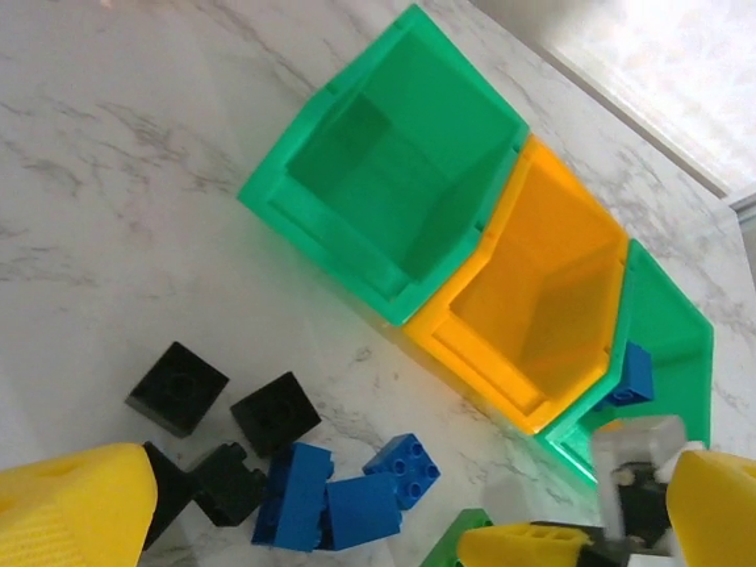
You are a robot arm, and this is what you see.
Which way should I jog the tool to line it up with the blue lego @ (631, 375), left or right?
right
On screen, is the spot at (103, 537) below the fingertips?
yes
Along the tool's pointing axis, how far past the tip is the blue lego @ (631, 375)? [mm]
235 millimeters
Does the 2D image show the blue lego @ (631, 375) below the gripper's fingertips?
no
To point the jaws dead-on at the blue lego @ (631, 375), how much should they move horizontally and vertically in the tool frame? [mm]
158 millimeters to the right and 149 millimeters down
